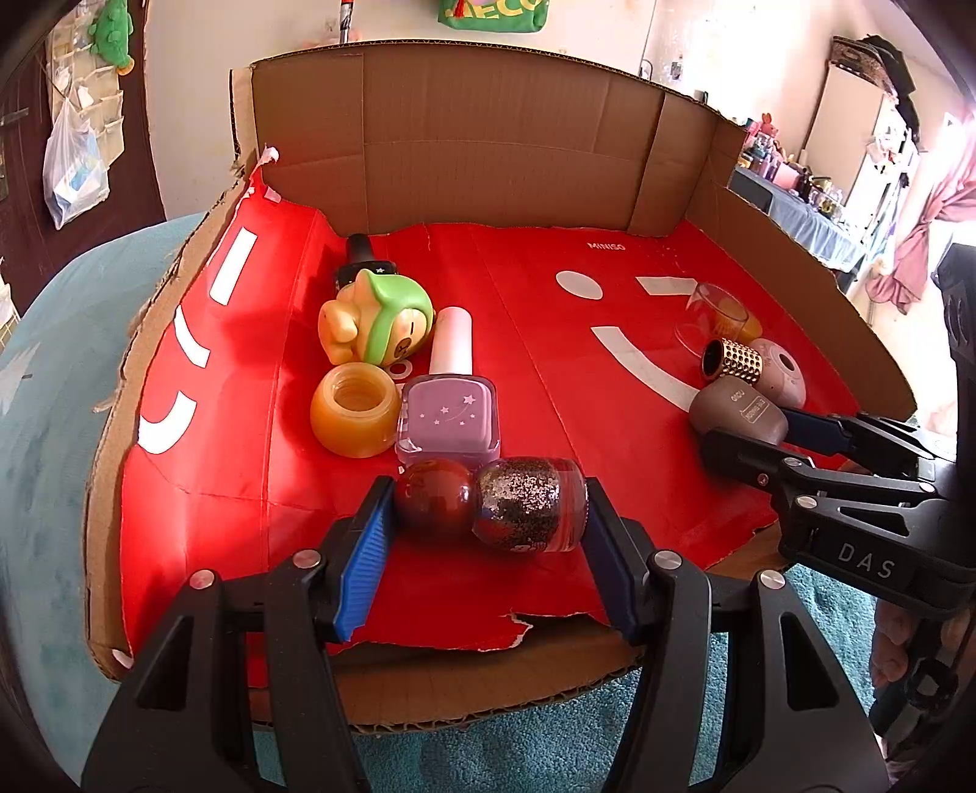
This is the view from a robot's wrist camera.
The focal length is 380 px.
After rotating the picture a whole turn, is the glitter nail polish bottle at pixel (524,502) on the right or left of the amber jar?
A: left
B: right
Answer:
B
If the image is cropped to the columns between its left edge and the amber jar's center, is the glitter nail polish bottle at pixel (524,502)'s center inside the crop?
A: yes
B: no
Answer:
B
